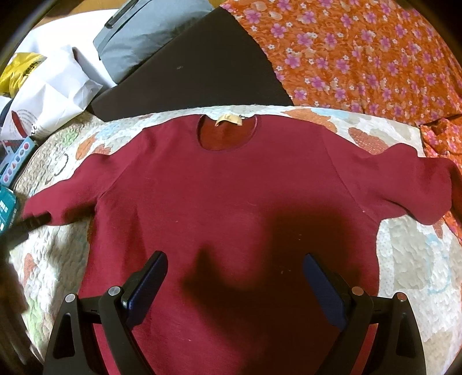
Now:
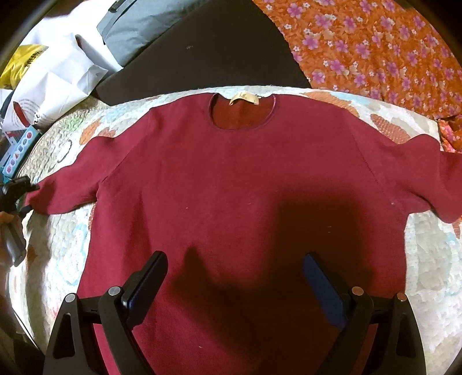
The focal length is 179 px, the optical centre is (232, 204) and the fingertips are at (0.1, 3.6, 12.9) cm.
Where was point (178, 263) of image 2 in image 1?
[172, 268]
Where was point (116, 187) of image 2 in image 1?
[113, 202]
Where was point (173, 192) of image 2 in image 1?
[166, 207]
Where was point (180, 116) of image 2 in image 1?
[170, 137]
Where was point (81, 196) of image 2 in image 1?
[79, 209]
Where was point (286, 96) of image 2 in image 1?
[267, 116]
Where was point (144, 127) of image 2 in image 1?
[138, 146]
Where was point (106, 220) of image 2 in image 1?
[104, 232]
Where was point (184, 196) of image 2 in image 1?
[175, 210]
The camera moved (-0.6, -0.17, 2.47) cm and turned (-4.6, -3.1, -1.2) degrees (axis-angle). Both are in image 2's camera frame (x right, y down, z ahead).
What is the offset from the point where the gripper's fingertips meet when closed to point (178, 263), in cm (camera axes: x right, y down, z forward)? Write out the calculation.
Match in image 1: (172, 268)
Lens distortion: too large to triangulate
Depth ≈ 13.9 cm
Right of the camera ≈ -4.5 cm
Down from the camera ≈ 4.9 cm
Offset = (right, down, depth) − fingertips = (-4.5, 4.9, 13.9) − (0.1, 3.6, 12.9) = (-4.6, 1.3, 1.0) cm
Would closing now pinch that exact spot? maybe
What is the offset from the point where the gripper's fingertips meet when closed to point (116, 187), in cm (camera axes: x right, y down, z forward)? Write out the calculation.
Match in image 1: (113, 202)
Lens distortion: too large to triangulate
Depth ≈ 19.3 cm
Right of the camera ≈ -14.7 cm
Down from the camera ≈ -2.2 cm
Offset = (right, down, depth) − fingertips = (-14.7, -2.2, 19.3) − (0.1, 3.6, 12.9) = (-14.8, -5.8, 6.4) cm
Would closing now pinch that exact spot? no
